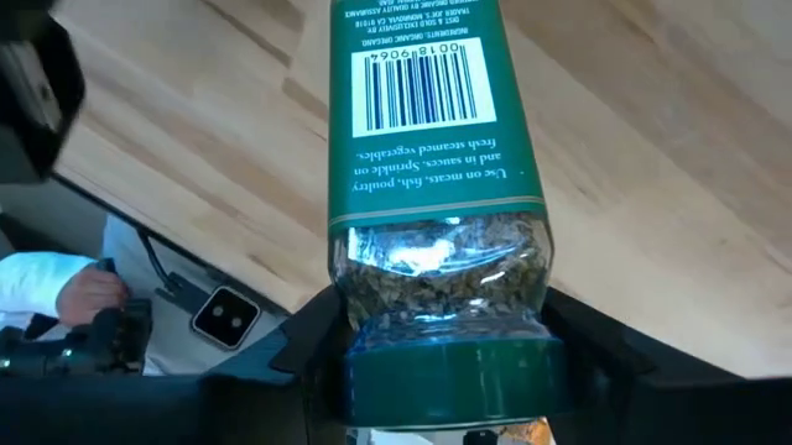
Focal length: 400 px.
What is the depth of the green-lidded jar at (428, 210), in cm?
8.0
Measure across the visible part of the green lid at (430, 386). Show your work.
Physical size ≈ 3.8 cm
Opposite edges: (347, 392), (566, 377)
Size in pixels = √((566 - 347)² + (392 - 377)²) = 220 px
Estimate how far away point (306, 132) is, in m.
0.200
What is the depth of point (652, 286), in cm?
19.2
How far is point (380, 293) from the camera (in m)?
0.075
